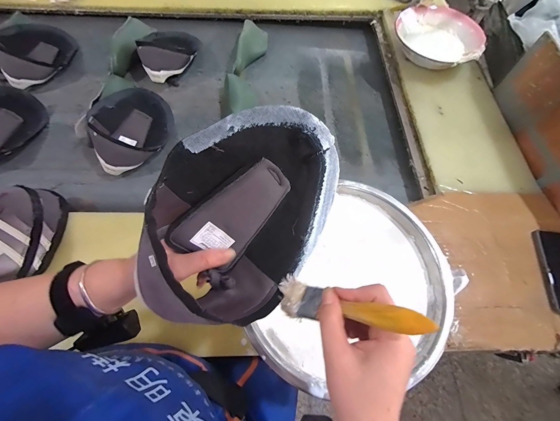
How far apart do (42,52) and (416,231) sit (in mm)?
1137

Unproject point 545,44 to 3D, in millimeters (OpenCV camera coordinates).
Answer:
(618, -385, 597)

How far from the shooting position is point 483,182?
0.608m

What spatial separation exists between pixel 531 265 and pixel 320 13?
37.15 inches

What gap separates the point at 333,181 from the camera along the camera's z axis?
0.304 meters

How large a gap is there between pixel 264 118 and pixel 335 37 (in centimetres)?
87.3

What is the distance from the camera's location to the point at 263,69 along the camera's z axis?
0.837 metres

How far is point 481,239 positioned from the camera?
21.13 inches

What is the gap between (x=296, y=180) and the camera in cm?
29.6

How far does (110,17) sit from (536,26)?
1271 mm

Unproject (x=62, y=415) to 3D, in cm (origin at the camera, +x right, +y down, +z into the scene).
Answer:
(-16.2, 15.2, 19.1)

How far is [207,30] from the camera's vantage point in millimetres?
892

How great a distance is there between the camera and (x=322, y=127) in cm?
27.8

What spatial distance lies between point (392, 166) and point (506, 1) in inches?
23.94

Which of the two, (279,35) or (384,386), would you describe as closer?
(384,386)

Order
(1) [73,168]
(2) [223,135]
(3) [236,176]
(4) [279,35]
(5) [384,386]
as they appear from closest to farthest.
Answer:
(5) [384,386]
(2) [223,135]
(3) [236,176]
(1) [73,168]
(4) [279,35]

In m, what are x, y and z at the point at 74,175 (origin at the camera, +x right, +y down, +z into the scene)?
(-0.529, -0.091, 0.659)

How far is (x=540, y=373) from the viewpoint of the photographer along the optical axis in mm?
1132

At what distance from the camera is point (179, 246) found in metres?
0.274

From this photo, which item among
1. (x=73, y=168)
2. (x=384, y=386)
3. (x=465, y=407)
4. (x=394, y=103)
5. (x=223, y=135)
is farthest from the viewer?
(x=465, y=407)

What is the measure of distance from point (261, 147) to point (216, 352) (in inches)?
14.36

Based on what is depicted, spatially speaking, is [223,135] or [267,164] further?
[267,164]

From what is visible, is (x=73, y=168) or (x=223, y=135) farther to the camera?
(x=73, y=168)
